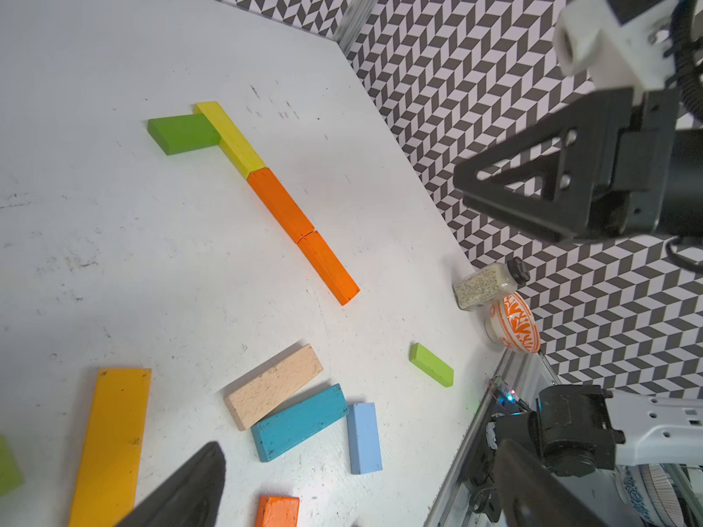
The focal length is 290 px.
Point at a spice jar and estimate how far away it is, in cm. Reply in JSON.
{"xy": [493, 282], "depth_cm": 47.4}
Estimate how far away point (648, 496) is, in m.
0.54
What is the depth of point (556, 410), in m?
0.34
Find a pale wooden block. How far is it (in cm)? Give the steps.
Position in the image: (270, 388)
Opposite edges: (232, 415), (318, 359)
Span in the image = √((318 - 232)² + (415 - 359)²) = 103 px
Physical span ≈ 9.0 cm
Depth = focal length · physical span / span in the image = 290 · 9.0 / 103 = 25.3 cm
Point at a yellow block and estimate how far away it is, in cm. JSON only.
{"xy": [106, 480], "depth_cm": 17.7}
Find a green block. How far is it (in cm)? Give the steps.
Position in the image: (182, 132)
Opposite edges: (153, 137), (215, 129)
Span in the image = √((215 - 153)² + (137 - 129)²) = 63 px
Physical span ≈ 6.4 cm
Depth = focal length · physical span / span in the image = 290 · 6.4 / 63 = 29.5 cm
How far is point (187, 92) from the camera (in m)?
0.35
